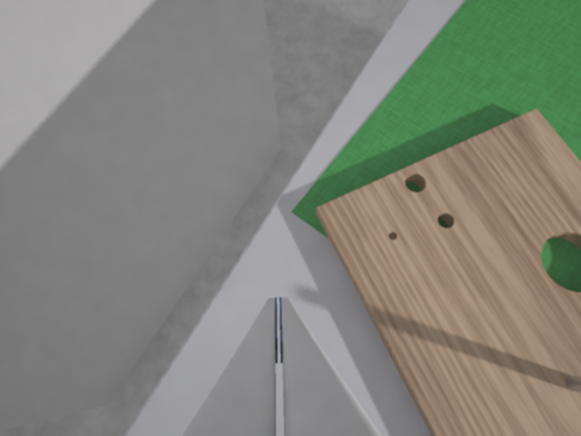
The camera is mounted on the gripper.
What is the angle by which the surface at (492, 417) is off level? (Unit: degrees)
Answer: 0
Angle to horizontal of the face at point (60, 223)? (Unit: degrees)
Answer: 90
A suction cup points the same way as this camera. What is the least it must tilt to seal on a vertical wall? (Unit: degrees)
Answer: 70
